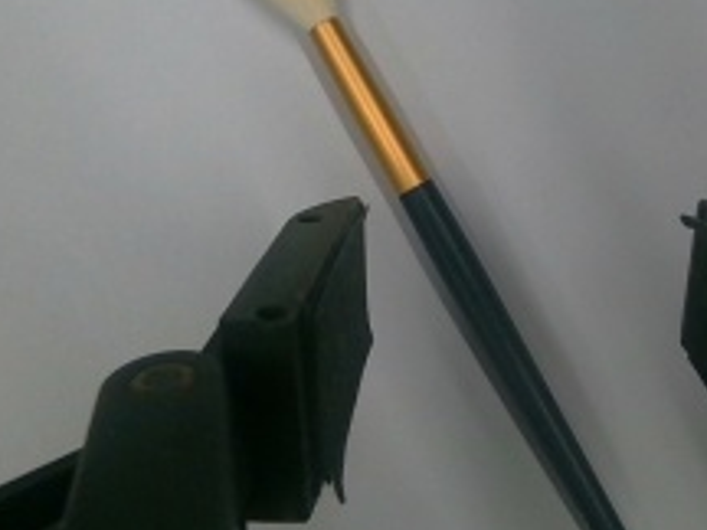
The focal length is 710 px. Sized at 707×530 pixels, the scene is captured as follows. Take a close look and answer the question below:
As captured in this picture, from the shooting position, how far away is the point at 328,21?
13.5cm

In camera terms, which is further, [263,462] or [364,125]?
[364,125]

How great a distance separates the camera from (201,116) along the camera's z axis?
0.14 m

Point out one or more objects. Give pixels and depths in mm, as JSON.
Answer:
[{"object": "paintbrush", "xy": [463, 250], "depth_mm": 137}]

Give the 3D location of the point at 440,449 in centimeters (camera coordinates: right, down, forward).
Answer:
(1.8, 3.8, 14.6)

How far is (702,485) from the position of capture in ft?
0.47

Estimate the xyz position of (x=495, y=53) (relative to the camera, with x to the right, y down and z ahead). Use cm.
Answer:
(2.9, -4.3, 13.9)

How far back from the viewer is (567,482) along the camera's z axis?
0.14 m

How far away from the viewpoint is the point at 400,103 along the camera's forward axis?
0.14m

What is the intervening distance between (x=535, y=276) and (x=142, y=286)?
7.8 cm

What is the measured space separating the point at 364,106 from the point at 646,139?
5.8 centimetres

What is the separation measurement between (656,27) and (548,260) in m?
0.05

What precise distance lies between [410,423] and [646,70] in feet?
0.28

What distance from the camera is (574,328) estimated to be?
5.60 inches

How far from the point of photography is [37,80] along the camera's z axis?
14.6cm

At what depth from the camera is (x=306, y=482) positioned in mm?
74

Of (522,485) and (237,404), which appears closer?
(237,404)
